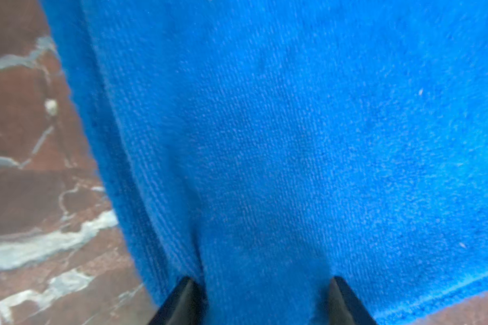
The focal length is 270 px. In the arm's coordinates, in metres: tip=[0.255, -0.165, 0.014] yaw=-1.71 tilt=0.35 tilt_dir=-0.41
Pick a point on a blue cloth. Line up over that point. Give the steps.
Blue cloth: at (359, 82)
Going straight down, the gripper lands at: (260, 291)
Gap right in the image ≈ 0.034 m
Gap up in the image ≈ 0.068 m
Image right, in the arm's axes = (cos(yaw), sin(yaw)) = (cos(-1.71), sin(-1.71)) = (-0.139, -0.990)
Image up, in the arm's axes = (-sin(yaw), cos(yaw)) = (0.990, -0.139)
Move = gap right × image right + gap up × image up = 0.034 × (-0.139, -0.990) + 0.068 × (0.990, -0.139) = (0.063, -0.043) m
New position = tip + move = (0.255, -0.165) + (0.063, -0.043) = (0.318, -0.208) m
Distance to move = √(0.063² + (-0.043)²) = 0.076 m
Lined up before moving (within 0.02 m)? 0.076 ≥ 0.02, so no
